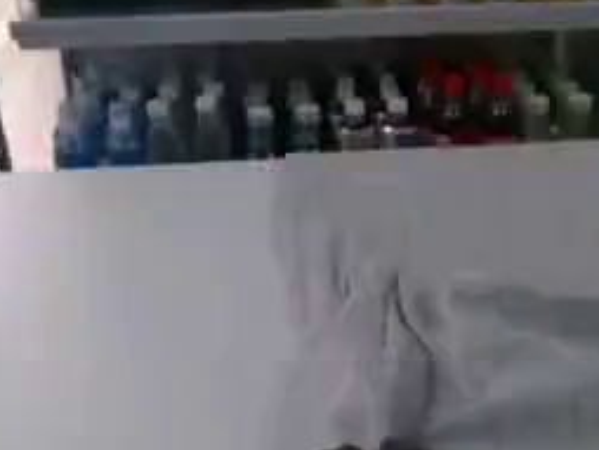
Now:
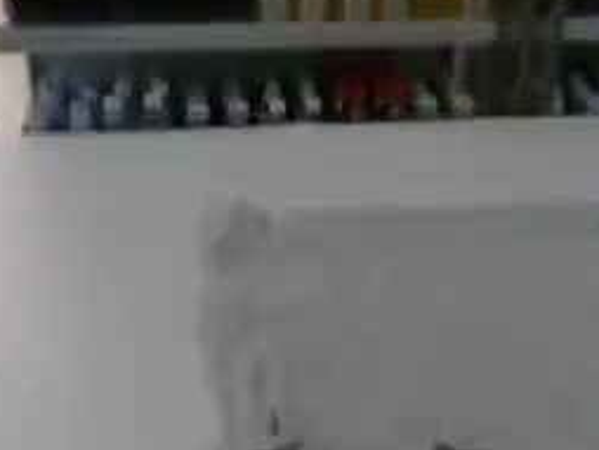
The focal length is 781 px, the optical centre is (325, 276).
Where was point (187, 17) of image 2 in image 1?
[247, 2]
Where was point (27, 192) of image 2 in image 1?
[23, 274]
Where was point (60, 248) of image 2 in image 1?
[72, 411]
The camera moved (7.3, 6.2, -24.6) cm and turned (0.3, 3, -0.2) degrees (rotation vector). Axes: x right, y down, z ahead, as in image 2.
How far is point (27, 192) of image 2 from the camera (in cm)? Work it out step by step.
Match in image 1: (23, 274)
Lens distortion: small
With the camera's turn undone = (23, 274) rotated by (-0.3, -3, 0.2) degrees = (-25, 277)
Shift in y = 277 - 192 = 85 px
Pixels from centre = 277 - 276 = 1 px
Depth = (focal length · move down - pixels from centre · move ahead) / shift = (781 · 6.2 - 1 · (-24.6)) / 85 = (4842.2 - (-24.6)) / 85 = 4866.8 / 85 = 57.3 cm
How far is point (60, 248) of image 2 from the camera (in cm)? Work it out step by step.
Match in image 1: (72, 411)
Lens distortion: small
With the camera's turn undone = (72, 411) rotated by (-0.3, -3, 0.2) degrees = (25, 417)
Shift in y = 417 - 248 = 169 px
Pixels from centre = 417 - 276 = 141 px
Depth = (focal length · move down - pixels from centre · move ahead) / shift = (781 · 6.2 - 141 · (-24.6)) / 169 = (4842.2 - (-3468.6)) / 169 = 8310.8 / 169 = 49.2 cm
